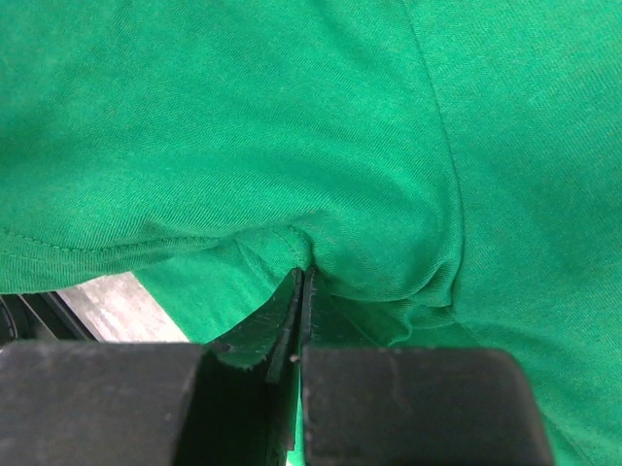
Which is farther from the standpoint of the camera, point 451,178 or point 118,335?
point 118,335

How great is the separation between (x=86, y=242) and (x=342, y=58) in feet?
0.30

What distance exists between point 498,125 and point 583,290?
0.159 ft

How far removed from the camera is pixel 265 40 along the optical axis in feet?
0.38

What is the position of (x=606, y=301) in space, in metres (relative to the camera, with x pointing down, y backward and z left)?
(0.018, -0.098, -0.075)

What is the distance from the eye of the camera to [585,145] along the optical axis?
0.09 m

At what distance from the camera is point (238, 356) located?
0.226ft

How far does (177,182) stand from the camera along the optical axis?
11.2 centimetres

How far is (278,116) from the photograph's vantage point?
0.12 metres

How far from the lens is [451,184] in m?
0.10

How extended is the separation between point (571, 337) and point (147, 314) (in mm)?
200

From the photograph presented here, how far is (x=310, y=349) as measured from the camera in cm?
3.5

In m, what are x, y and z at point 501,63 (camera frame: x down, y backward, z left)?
(-0.041, -0.092, -0.045)

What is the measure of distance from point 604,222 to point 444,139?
1.72 inches

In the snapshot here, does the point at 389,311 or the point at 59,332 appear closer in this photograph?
the point at 389,311

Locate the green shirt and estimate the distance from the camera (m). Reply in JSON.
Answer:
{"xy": [292, 116], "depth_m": 0.117}

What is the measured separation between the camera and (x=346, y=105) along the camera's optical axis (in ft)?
0.36

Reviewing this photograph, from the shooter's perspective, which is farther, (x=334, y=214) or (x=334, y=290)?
(x=334, y=290)
